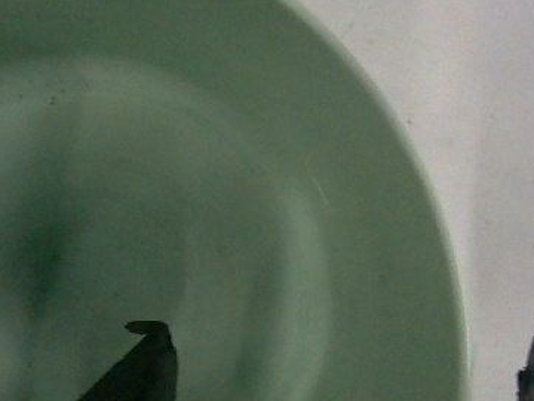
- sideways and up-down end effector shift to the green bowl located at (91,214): 5.1 centimetres to the left / 1.0 centimetres up
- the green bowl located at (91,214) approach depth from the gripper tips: 2.7 centimetres
